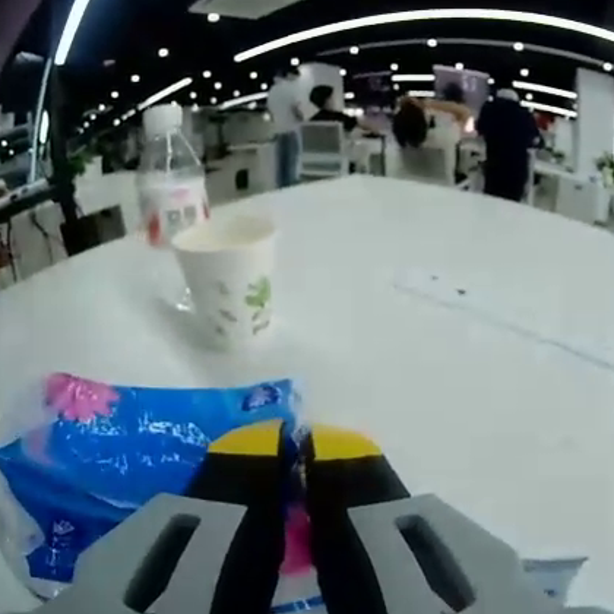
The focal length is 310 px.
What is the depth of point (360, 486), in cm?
6.7
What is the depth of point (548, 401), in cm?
13.7
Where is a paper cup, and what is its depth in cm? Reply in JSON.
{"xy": [225, 279], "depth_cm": 18.0}
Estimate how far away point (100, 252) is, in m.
0.440
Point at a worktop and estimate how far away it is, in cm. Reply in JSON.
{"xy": [522, 383], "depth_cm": 15.6}
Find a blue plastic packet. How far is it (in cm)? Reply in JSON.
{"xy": [135, 455], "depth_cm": 10.2}
